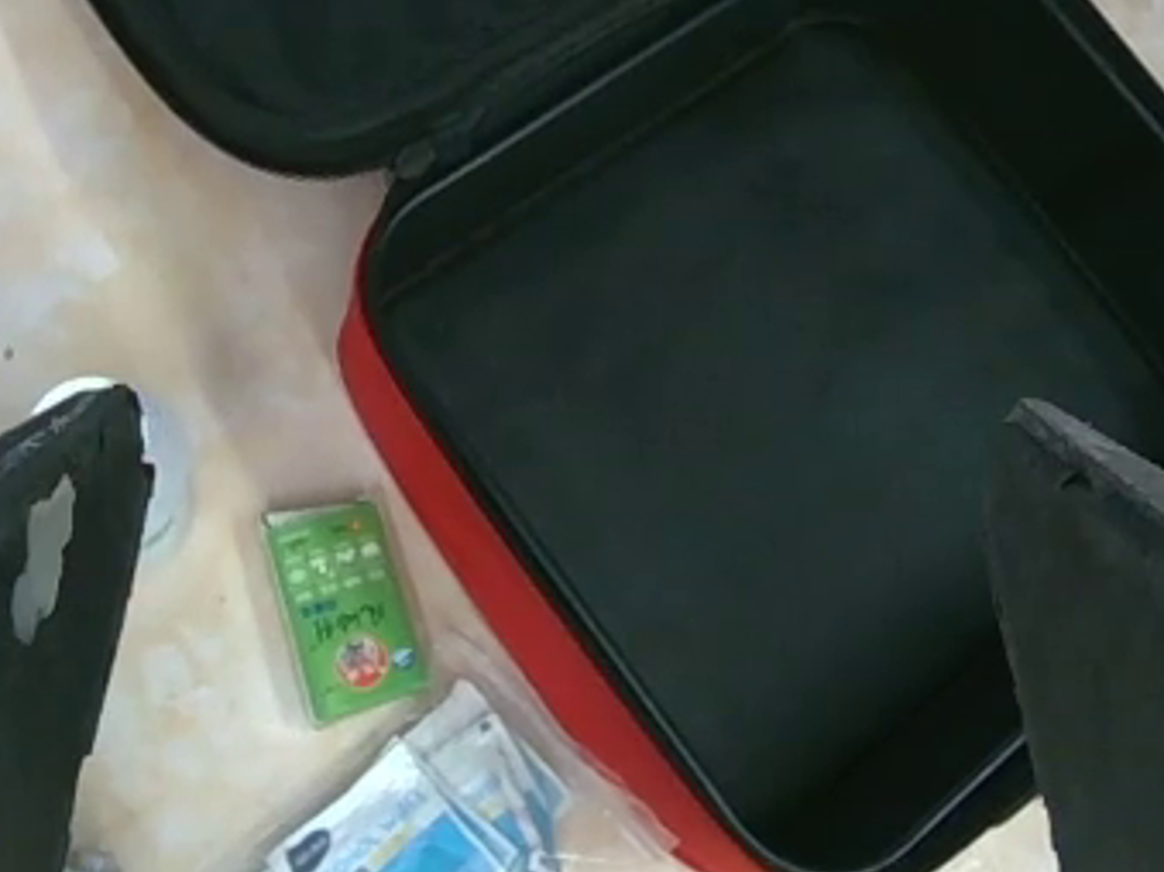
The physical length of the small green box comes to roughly 5.9 cm.
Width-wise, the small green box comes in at 3.5 cm.
